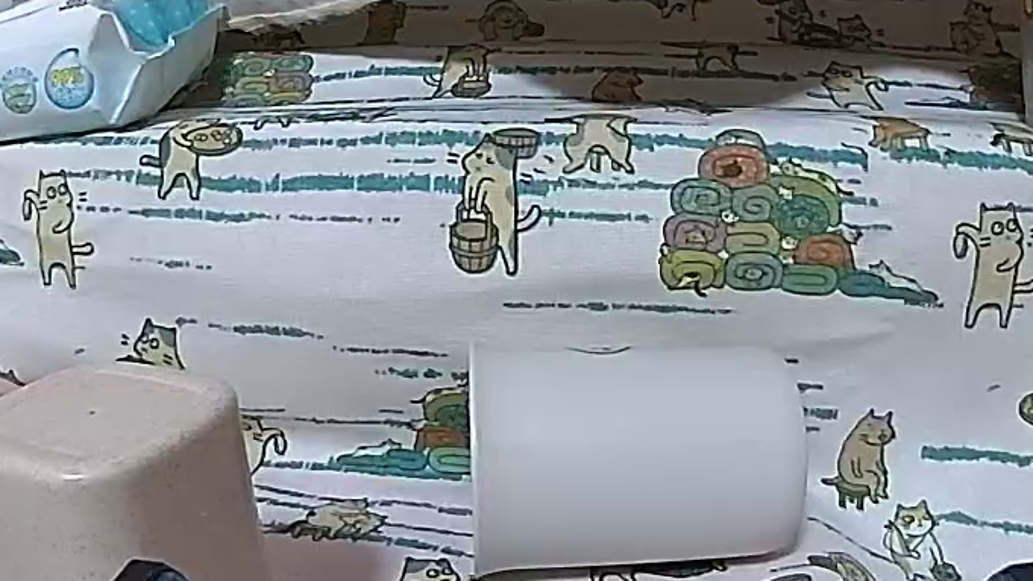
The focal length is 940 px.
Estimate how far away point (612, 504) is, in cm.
29.3
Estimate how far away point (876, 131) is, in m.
0.346
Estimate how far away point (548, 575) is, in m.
0.319
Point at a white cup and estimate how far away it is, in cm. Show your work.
Position in the image: (601, 455)
Edge pixels: (472, 461), (806, 453)
Apparent size = √((806 - 472)² + (461 - 453)²) = 334 px
Real size ≈ 11.0 cm
Distance = focal length · real size / apparent size = 940 · 11.0 / 334 = 31.0 cm
